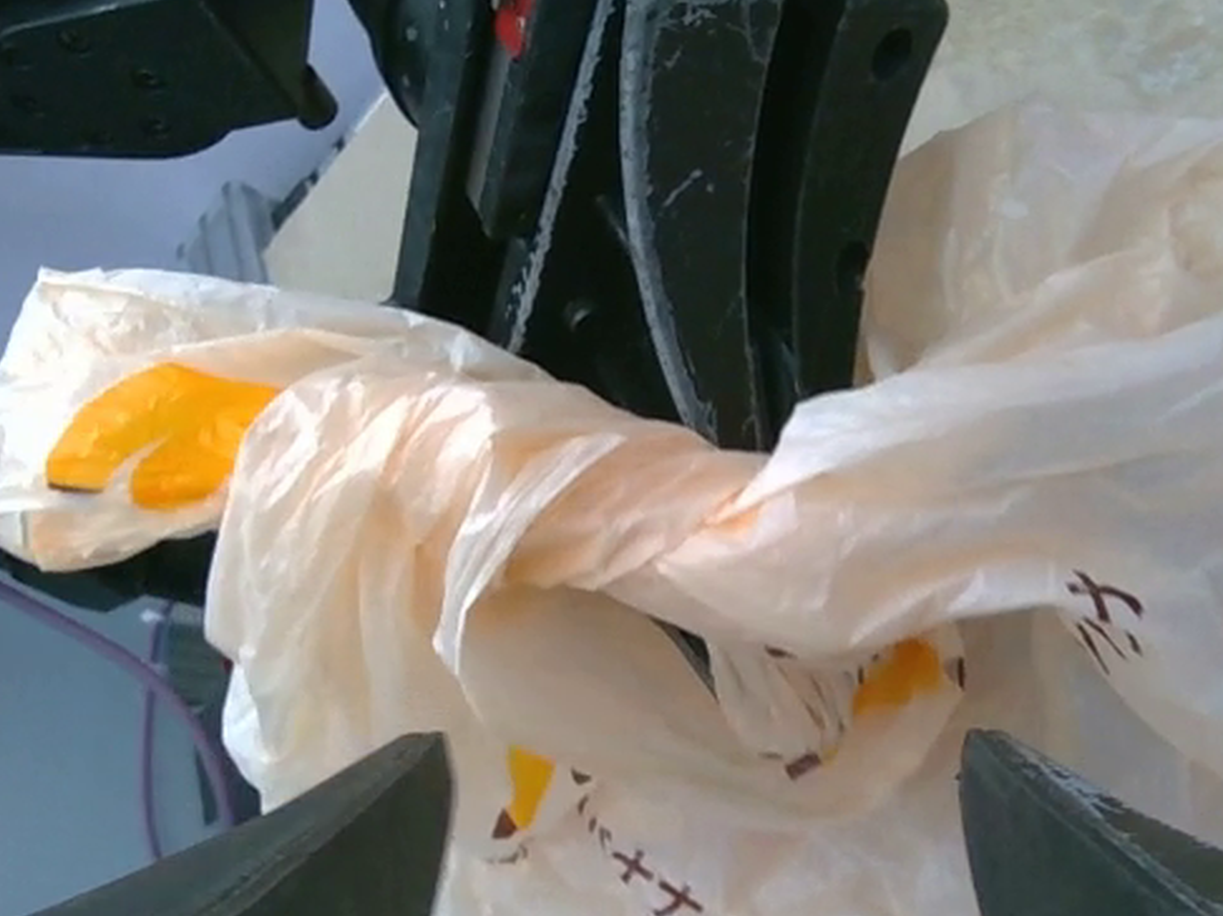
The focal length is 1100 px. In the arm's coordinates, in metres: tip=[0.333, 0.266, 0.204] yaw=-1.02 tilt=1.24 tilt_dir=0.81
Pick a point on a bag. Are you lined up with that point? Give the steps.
Bag: at (1146, 539)
Going straight down, the gripper lands at: (1130, 855)
Offset right in the image ≈ 0.053 m
Offset up in the image ≈ 0.032 m
Image right, in the arm's axes = (cos(yaw), sin(yaw)) = (cos(-1.02), sin(-1.02)) = (0.523, -0.852)
Image up, in the arm's axes = (-sin(yaw), cos(yaw)) = (0.852, 0.523)
Move = offset right × image right + offset up × image up = 0.053 × (0.523, -0.852) + 0.032 × (0.852, 0.523) = (0.055, -0.028) m
Goal = tip + move = (0.333, 0.266) + (0.055, -0.028) = (0.388, 0.238) m
Length of the move = √(0.055² + (-0.028)²) = 0.062 m
Lined up (within 0.02 m)? 0.062 ≥ 0.02, so no
